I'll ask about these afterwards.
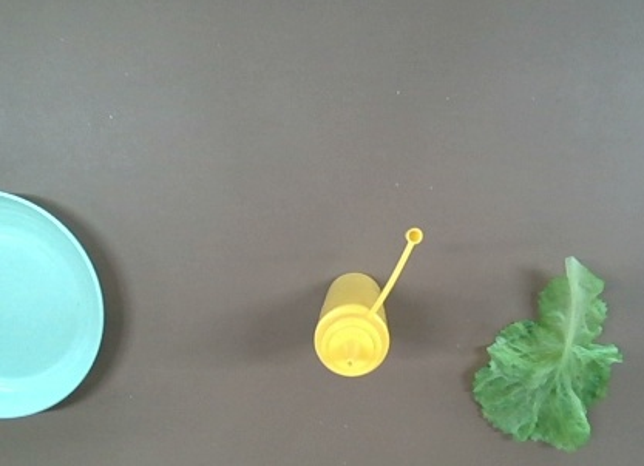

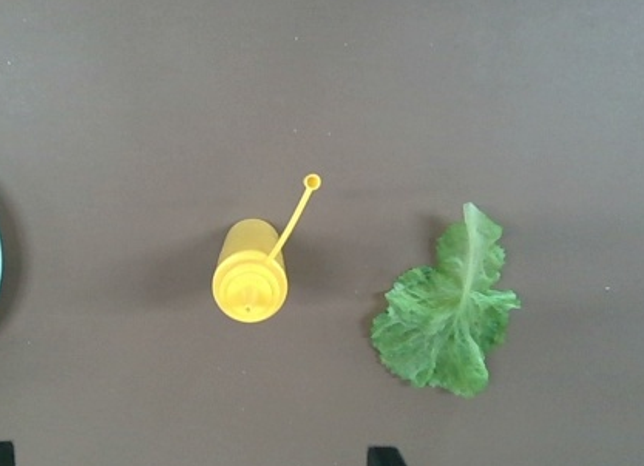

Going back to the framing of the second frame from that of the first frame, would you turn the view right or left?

Right

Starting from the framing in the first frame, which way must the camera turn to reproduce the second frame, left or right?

Right

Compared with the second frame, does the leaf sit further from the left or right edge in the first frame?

Left

